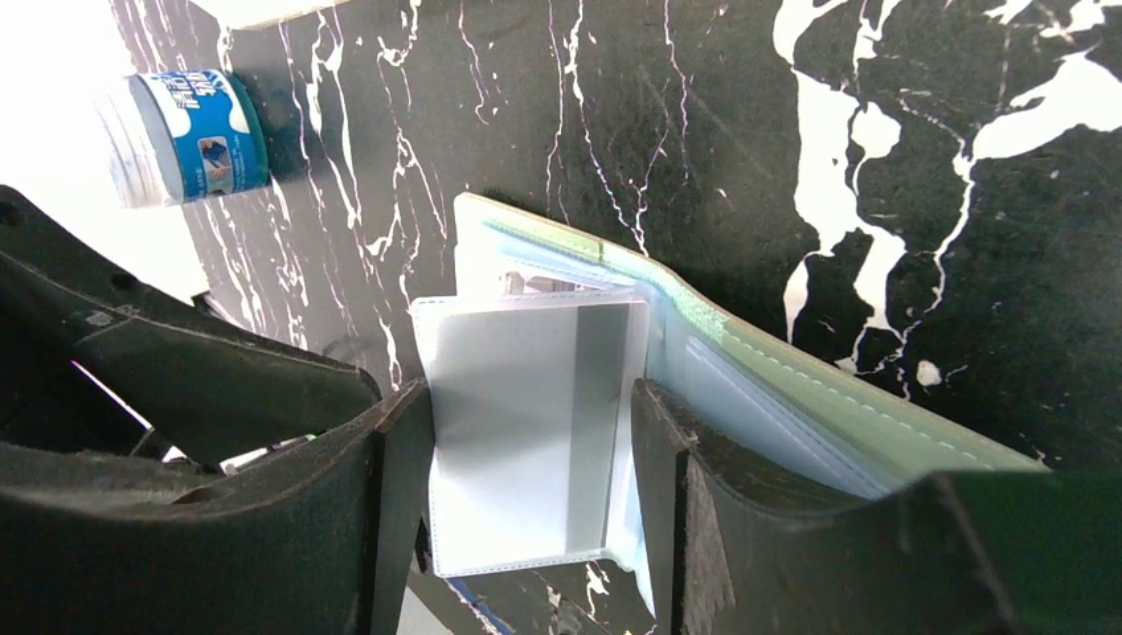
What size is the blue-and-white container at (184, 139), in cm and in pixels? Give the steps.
Actual size ≈ 6.2 cm
Opposite edges: (169, 71), (193, 198)
Apparent size = √((193 − 169)² + (198 − 71)²) = 129 px
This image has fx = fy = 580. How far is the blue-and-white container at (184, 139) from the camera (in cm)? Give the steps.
Depth = focal length × actual size / apparent size = 580 × 6.2 / 129 = 27.9 cm
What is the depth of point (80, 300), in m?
0.157
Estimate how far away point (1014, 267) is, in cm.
8.7
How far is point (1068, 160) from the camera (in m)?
0.078
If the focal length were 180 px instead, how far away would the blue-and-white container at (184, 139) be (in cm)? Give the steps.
Depth = focal length × actual size / apparent size = 180 × 6.2 / 129 = 8.7 cm
